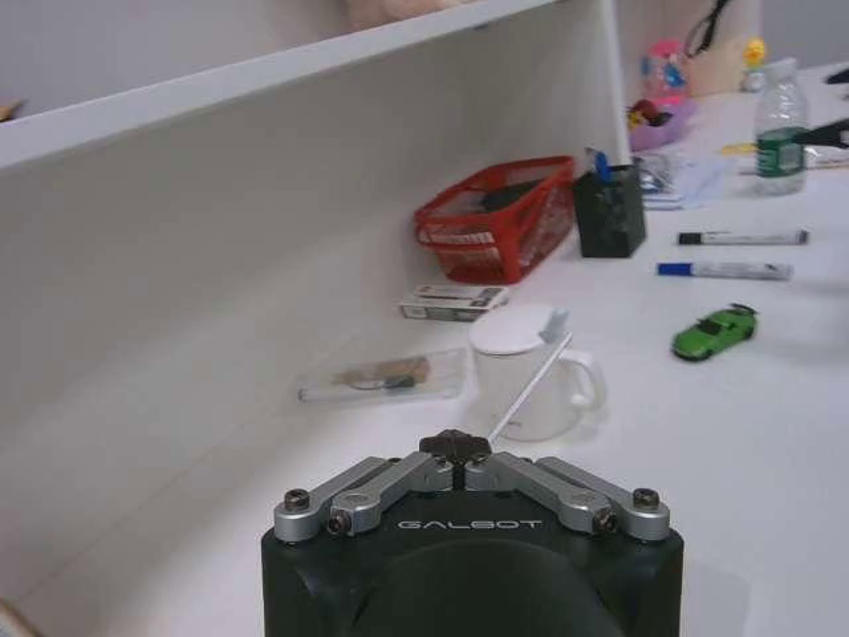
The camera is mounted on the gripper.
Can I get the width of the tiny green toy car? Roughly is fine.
Approx. 4 centimeters.
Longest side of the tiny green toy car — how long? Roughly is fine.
Approx. 9 centimeters.
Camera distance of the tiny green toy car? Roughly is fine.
Approx. 49 centimeters.
